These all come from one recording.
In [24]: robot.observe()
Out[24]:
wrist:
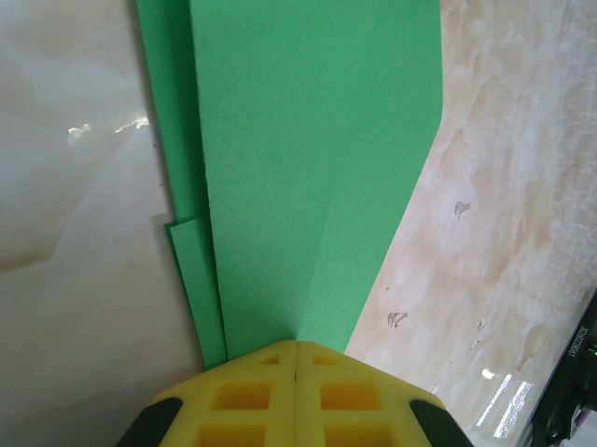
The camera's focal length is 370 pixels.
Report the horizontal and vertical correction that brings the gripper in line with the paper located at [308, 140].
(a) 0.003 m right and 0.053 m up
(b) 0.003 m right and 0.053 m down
a

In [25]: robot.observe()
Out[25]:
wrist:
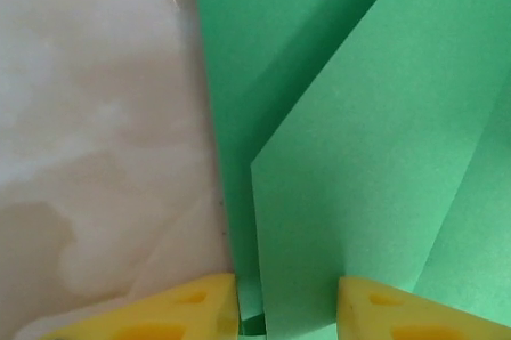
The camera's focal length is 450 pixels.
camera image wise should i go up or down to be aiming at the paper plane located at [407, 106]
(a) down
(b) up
b

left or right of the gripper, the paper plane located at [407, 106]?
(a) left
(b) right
b

